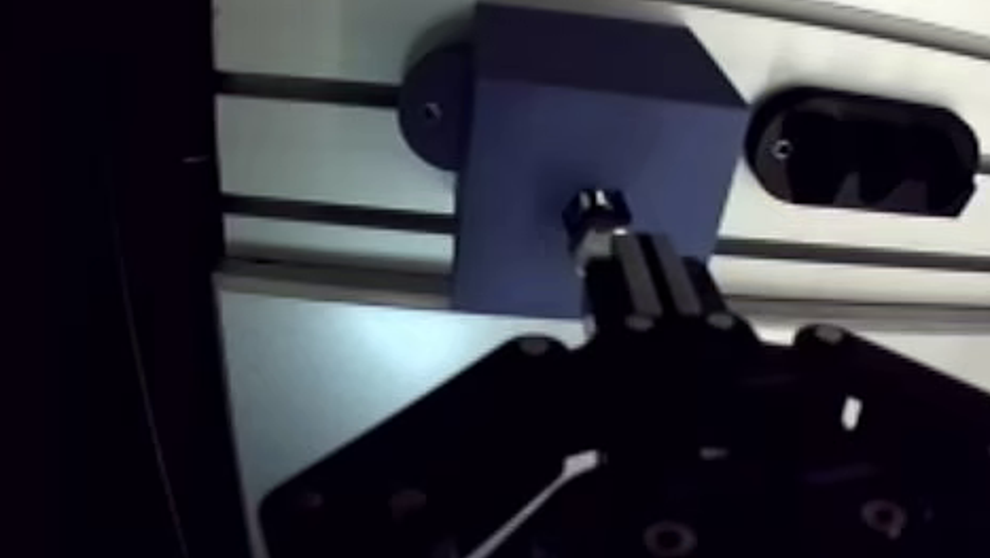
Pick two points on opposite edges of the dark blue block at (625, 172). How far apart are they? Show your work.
Actual size ≈ 7.4 cm
Endpoints: (465, 156), (728, 183)
Apparent size = √((728 − 465)² + (183 − 156)²) = 264 px
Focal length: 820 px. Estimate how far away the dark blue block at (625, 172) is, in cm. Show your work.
Distance = focal length × actual size ÷ apparent size = 820 × 7.4 ÷ 264 = 23.0 cm
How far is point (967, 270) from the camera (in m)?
0.331
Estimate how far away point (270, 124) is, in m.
0.286
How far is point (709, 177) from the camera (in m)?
0.222
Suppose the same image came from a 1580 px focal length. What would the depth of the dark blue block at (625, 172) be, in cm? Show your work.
Distance = focal length × actual size ÷ apparent size = 1580 × 7.4 ÷ 264 = 44.3 cm
